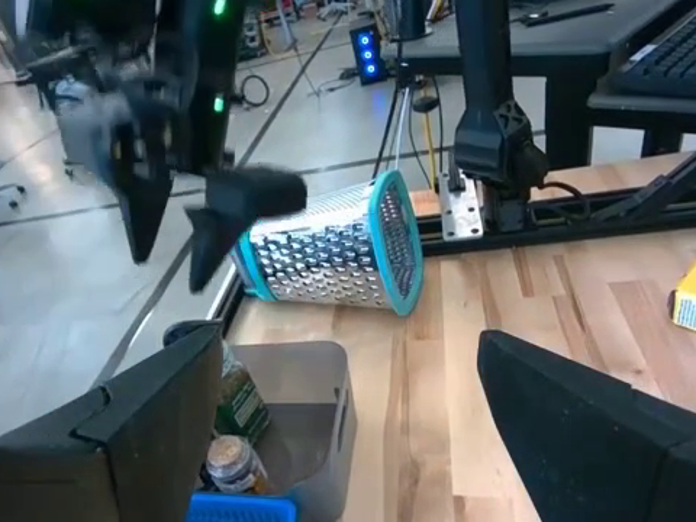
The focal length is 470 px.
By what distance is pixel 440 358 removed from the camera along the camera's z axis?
495 mm

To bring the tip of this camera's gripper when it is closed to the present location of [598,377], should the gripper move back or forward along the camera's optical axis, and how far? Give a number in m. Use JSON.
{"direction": "back", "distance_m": 0.027}

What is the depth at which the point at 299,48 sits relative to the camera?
209.70 inches

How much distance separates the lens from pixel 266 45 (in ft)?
17.883

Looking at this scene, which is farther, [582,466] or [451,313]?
[451,313]

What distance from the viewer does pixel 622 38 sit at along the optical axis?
2.425 ft

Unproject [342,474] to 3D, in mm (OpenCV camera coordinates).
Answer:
(-5, 175, 382)

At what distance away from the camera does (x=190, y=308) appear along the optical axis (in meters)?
2.087

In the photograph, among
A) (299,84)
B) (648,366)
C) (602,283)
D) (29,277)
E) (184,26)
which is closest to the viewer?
(184,26)

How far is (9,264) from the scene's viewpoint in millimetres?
2876

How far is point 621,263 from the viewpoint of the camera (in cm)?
55.1

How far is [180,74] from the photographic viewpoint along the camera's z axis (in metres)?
0.285

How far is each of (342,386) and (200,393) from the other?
0.321 meters

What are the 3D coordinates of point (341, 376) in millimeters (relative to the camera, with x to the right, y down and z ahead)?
(-7, 105, 428)

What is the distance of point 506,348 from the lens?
0.318 feet

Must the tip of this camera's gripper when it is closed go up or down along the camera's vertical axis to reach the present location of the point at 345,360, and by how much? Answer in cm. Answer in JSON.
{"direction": "down", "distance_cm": 6.8}

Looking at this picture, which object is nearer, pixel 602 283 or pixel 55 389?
pixel 602 283

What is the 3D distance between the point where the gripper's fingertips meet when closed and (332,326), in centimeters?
46.0

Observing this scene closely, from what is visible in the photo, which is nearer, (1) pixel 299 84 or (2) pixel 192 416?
(2) pixel 192 416

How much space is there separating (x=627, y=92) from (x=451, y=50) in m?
0.310

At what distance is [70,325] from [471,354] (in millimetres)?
2259

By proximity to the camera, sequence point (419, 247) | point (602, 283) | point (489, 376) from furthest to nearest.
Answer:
point (419, 247) → point (602, 283) → point (489, 376)

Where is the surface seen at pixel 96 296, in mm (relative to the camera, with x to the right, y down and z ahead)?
(-1318, 186, 2347)

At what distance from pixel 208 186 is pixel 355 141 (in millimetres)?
3010

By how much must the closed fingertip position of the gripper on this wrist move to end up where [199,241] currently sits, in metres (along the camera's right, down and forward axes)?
(-0.102, -0.033, 0.201)

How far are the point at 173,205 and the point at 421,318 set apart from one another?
2858 mm

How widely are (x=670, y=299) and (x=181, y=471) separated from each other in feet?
1.697
